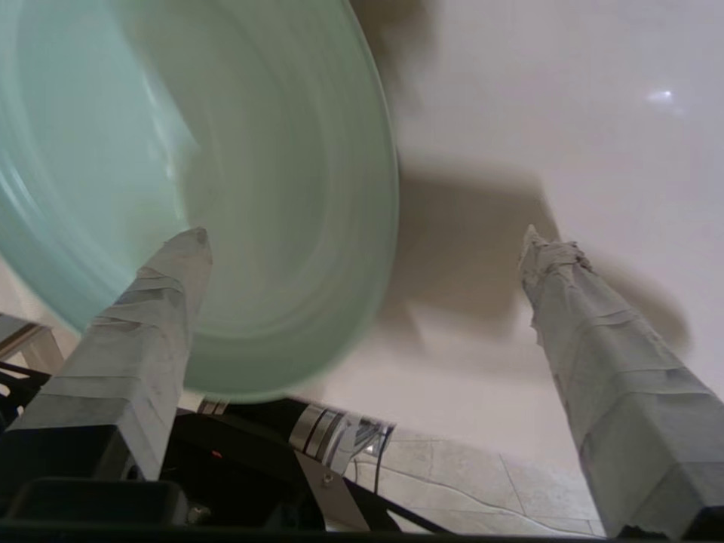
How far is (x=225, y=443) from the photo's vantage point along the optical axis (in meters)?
0.525

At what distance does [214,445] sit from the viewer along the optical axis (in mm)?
525

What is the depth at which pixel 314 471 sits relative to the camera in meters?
0.498

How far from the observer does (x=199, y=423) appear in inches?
21.21
